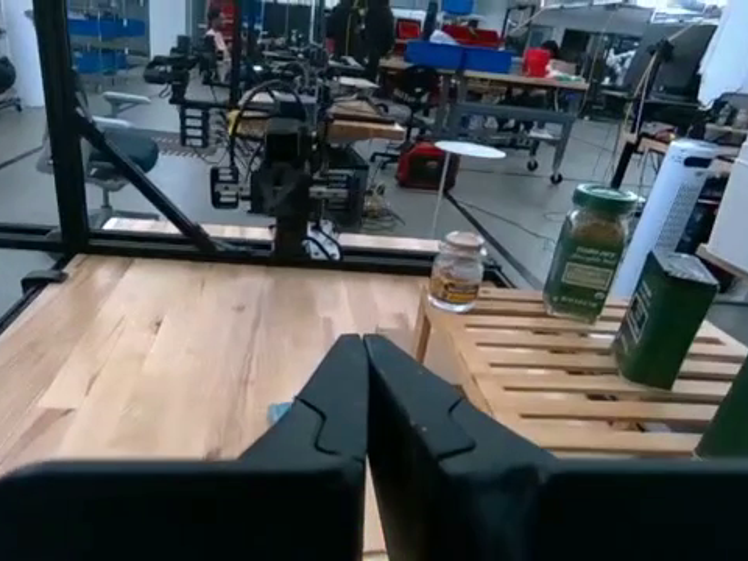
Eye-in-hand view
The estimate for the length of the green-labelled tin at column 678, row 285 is 9.2 centimetres.
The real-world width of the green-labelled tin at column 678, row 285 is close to 5.0 centimetres.
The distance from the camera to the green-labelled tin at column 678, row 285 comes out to 32.0 centimetres.
